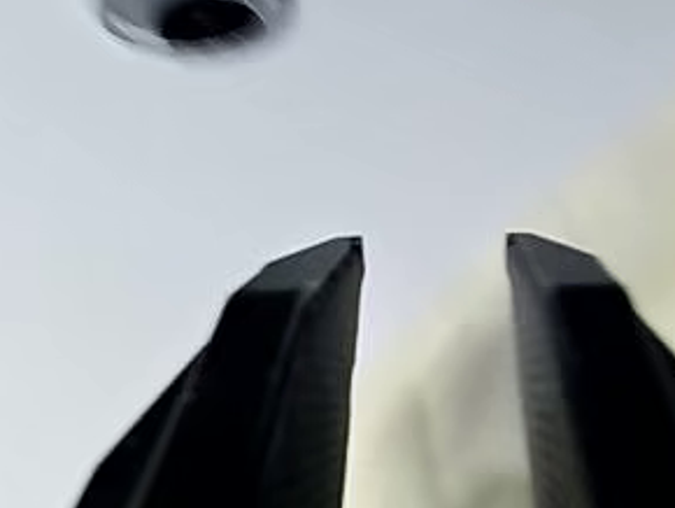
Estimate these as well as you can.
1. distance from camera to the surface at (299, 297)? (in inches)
Roughly 3.0in.
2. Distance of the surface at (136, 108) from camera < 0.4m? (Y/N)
Y
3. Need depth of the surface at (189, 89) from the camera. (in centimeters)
23.3cm.
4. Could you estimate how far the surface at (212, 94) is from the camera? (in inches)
The camera is 9.1in from the surface at (212, 94).
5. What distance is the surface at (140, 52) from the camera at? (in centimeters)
Roughly 24.6cm from the viewpoint.
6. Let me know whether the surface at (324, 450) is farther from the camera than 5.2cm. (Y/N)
Y
